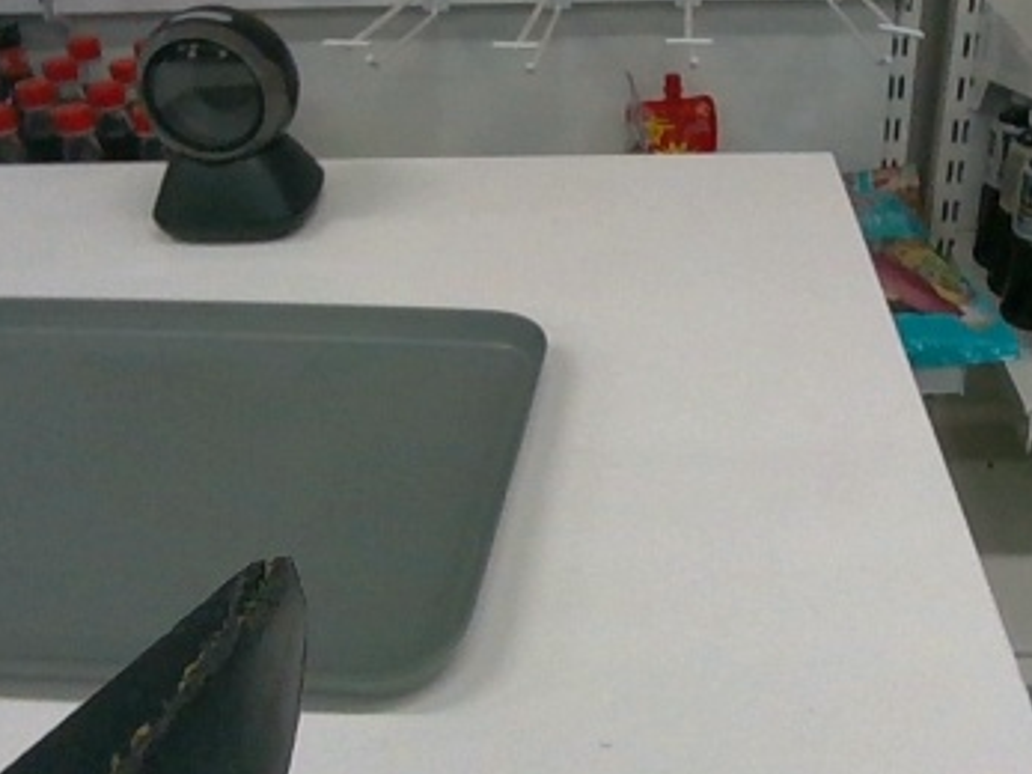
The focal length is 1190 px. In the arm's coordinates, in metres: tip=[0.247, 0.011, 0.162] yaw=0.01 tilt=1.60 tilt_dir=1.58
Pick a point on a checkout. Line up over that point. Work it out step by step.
Checkout: pixel (730, 570)
Going straight down, the gripper lands: below the picture
Gap right in the picture ~ 0.017 m
Gap up in the picture ~ 0.288 m
Picture right, in the arm's axes = (cos(yaw), sin(yaw)) = (cos(0.01), sin(0.01)) = (1.000, 0.010)
Picture up, in the arm's axes = (-sin(yaw), cos(yaw)) = (-0.010, 1.000)
Move = gap right * picture right + gap up * picture up = 0.017 * (1.000, 0.010) + 0.288 * (-0.010, 1.000) = (0.014, 0.288) m
Goal = tip + move = (0.247, 0.011) + (0.014, 0.288) = (0.261, 0.299) m
Length of the move = sqrt(0.014**2 + 0.288**2) = 0.288 m
Lined up already (within 0.02 m)? 0.288 >= 0.02, so no
